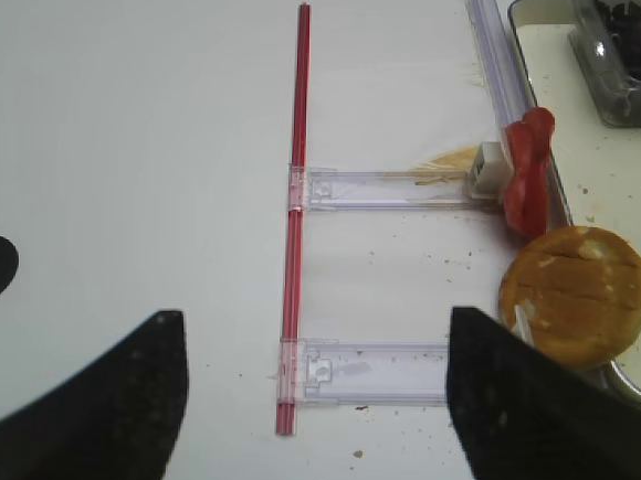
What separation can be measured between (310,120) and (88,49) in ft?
0.643

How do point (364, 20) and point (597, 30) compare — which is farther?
point (364, 20)

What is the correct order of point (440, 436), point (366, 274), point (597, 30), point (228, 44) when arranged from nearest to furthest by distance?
1. point (440, 436)
2. point (366, 274)
3. point (597, 30)
4. point (228, 44)

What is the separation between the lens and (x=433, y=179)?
374mm

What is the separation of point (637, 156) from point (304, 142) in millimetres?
234

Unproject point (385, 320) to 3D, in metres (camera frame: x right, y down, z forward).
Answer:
(0.039, 0.048, 0.327)

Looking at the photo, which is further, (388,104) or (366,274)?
(388,104)

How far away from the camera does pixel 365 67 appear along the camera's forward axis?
16.97 inches

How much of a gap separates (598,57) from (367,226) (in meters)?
0.209

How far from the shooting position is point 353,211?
0.363 meters

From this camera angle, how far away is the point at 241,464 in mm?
287

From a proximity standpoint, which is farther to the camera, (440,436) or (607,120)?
(607,120)

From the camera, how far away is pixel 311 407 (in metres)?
0.301

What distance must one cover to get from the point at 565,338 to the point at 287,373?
0.491ft

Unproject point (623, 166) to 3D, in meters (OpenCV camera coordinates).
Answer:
(0.210, -0.052, 0.380)

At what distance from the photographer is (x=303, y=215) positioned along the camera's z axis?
36.0 cm

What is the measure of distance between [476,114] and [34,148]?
32.5cm

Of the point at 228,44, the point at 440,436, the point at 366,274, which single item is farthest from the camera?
the point at 228,44

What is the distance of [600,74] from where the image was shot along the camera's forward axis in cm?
39.0

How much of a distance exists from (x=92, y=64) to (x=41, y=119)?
6.3cm

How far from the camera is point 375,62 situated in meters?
0.434

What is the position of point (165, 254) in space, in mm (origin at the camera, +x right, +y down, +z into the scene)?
(-99, 9, 344)

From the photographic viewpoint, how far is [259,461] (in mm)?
287
